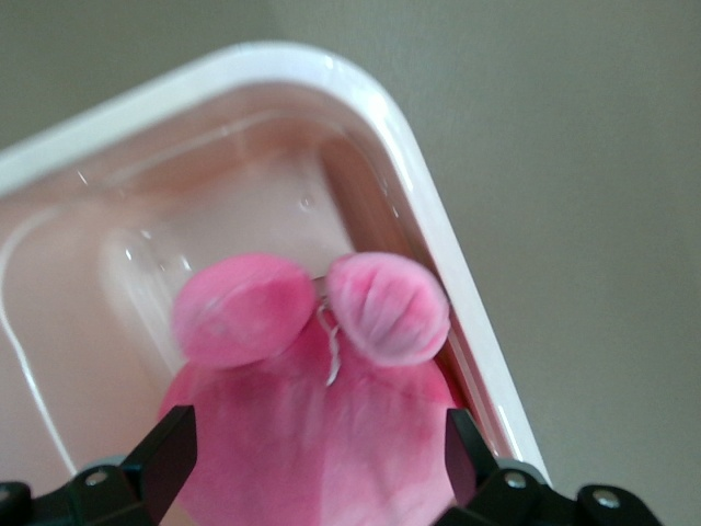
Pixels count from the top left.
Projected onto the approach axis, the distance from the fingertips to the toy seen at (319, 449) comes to 0.02 meters.
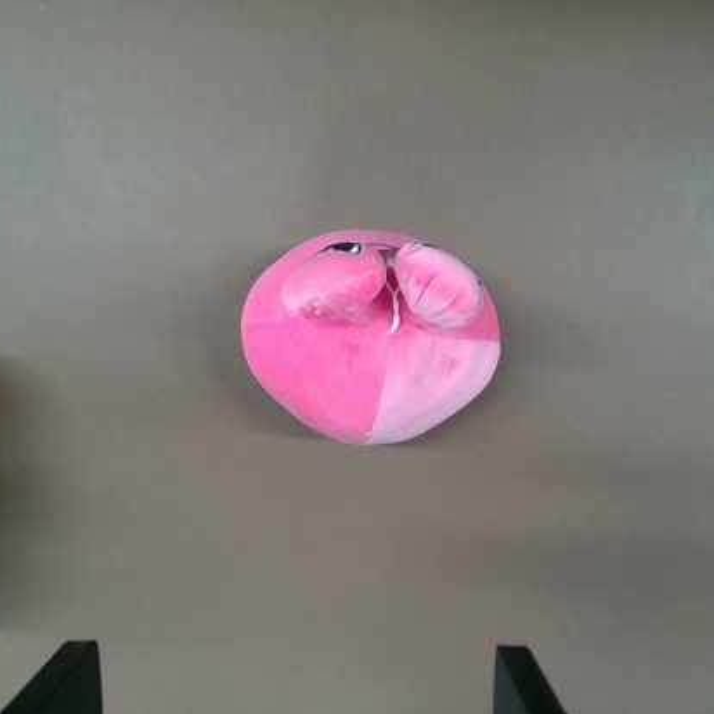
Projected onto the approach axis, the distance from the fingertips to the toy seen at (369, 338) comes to 0.25 meters.
